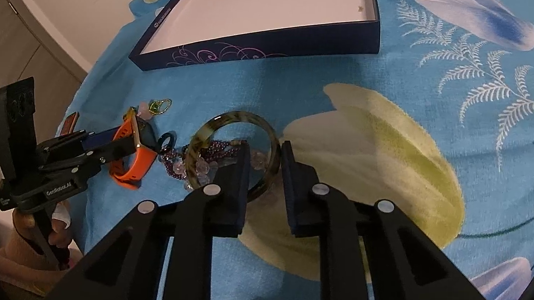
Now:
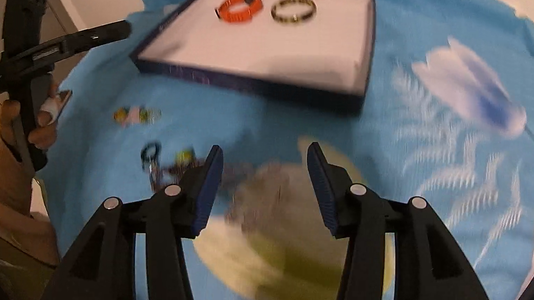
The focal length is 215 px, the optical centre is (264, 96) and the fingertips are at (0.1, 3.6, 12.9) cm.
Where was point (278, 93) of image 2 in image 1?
[289, 48]
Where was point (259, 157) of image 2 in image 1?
[285, 116]
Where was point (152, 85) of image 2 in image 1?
[156, 79]
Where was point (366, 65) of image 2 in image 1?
[371, 3]
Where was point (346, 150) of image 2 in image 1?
[375, 84]
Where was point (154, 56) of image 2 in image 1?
[155, 49]
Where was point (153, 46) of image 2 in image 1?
[152, 41]
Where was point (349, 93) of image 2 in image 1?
[363, 23]
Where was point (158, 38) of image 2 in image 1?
[155, 34]
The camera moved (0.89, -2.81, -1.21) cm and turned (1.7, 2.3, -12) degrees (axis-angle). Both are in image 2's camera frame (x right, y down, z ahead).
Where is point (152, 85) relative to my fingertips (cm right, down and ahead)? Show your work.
Match in image 1: (156, 79)
Lens distortion: too large to triangulate
Estimated depth: about 25.0 cm
Right of the camera: about -14.5 cm
Down from the camera: about -1.4 cm
From the fingertips = (right, down, depth) - fingertips = (-14.5, -1.4, 25.0) - (0.1, 3.6, 12.9) = (-14.6, -5.0, 12.1) cm
Between the fingers? no
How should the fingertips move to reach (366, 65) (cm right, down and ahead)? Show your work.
Match in image 1: (371, 3)
Lens distortion: too large to triangulate
Estimated depth: about 16.6 cm
Right of the camera: about 8.6 cm
Down from the camera: about -2.6 cm
From the fingertips = (right, down, depth) - fingertips = (8.6, -2.6, 16.6) - (0.1, 3.6, 12.9) = (8.5, -6.2, 3.7) cm
Between the fingers? no
